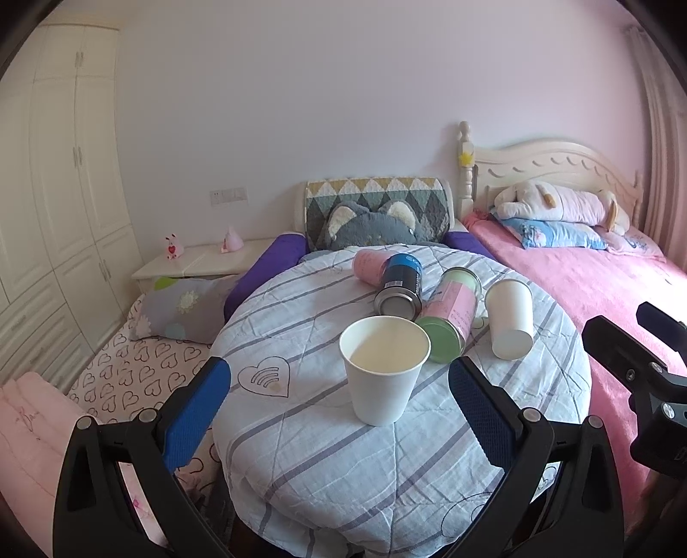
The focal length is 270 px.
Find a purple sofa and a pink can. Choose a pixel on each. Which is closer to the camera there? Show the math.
Purple sofa: at (266, 266), depth ≈ 89.4 cm
Pink can: at (369, 266), depth ≈ 43.0 cm
Compare the depths: 43.0 < 89.4
Closer: pink can
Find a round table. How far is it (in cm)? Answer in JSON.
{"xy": [301, 429], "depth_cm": 22.2}
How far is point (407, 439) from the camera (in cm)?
20.3
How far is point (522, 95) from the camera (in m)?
0.904
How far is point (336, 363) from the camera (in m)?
0.300
